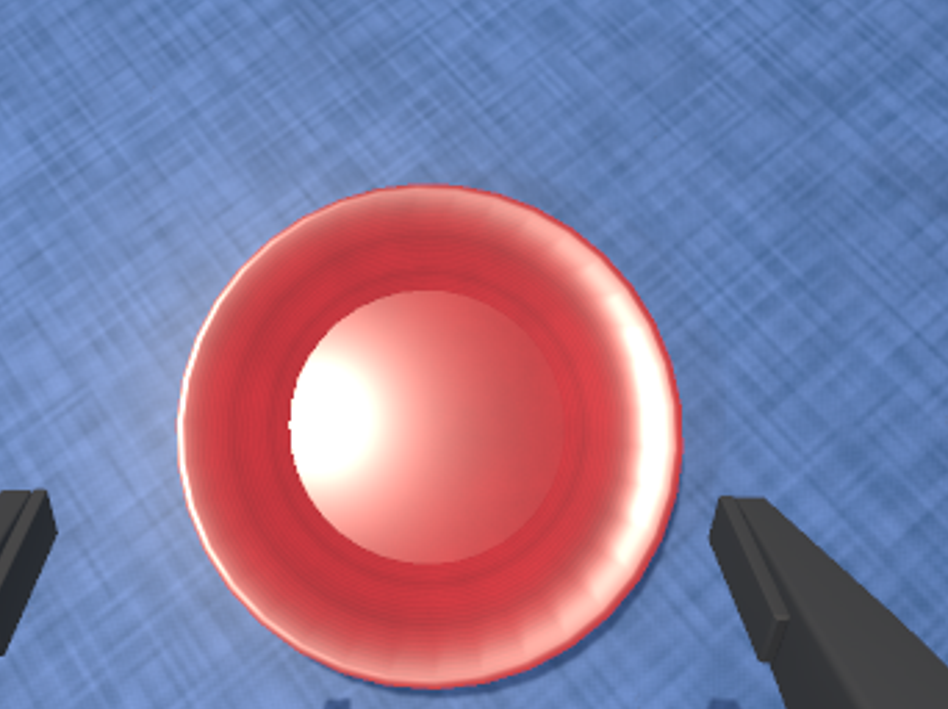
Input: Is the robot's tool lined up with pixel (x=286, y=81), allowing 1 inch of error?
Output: No.
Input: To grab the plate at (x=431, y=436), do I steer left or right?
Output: right
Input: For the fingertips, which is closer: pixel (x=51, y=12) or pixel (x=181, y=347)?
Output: pixel (x=181, y=347)
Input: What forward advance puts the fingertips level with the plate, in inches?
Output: 6.2
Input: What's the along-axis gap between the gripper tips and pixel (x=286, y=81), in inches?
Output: 11.0
